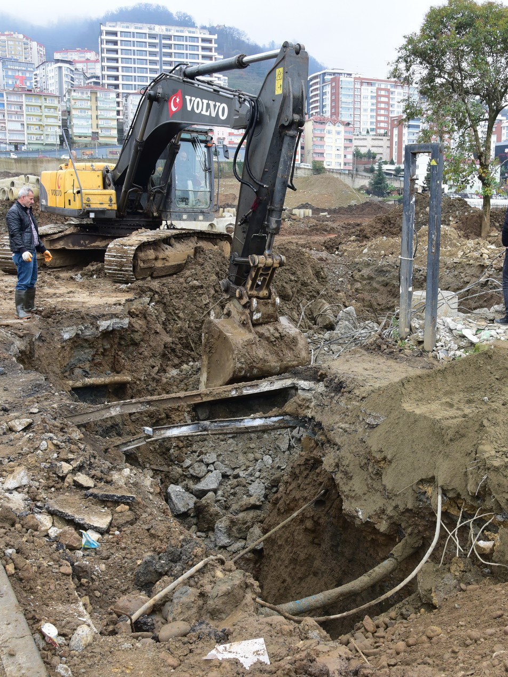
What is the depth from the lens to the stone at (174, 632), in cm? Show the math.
Edges: (157, 635), (190, 625)
Physical size across the line of sight ≈ 16.5 cm
Size in pixels = √((190 − 157)² + (635 − 625)²) = 34 px
Focal length ≈ 670 px
Distance = focal length × physical size ÷ size in pixels = 670 × 16.5 ÷ 34 = 325.1 cm
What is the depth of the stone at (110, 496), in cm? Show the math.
Edges: (85, 492), (136, 498)
Physical size across the line of sight ≈ 33.4 cm
Size in pixels = √((136 − 85)² + (498 − 492)²) = 51 px
Distance = focal length × physical size ÷ size in pixels = 670 × 33.4 ÷ 51 = 438.8 cm
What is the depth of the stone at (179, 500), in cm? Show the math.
Edges: (176, 485), (176, 515)
Physical size across the line of sight ≈ 28.1 cm
Size in pixels = 515 − 485 = 30 px
Distance = focal length × physical size ÷ size in pixels = 670 × 28.1 ÷ 30 = 627.6 cm
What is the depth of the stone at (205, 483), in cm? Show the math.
Edges: (194, 495), (221, 472)
Physical size across the line of sight ≈ 34.4 cm
Size in pixels = √((221 − 194)² + (495 − 472)²) = 35 px
Distance = focal length × physical size ÷ size in pixels = 670 × 34.4 ÷ 35 = 658.5 cm
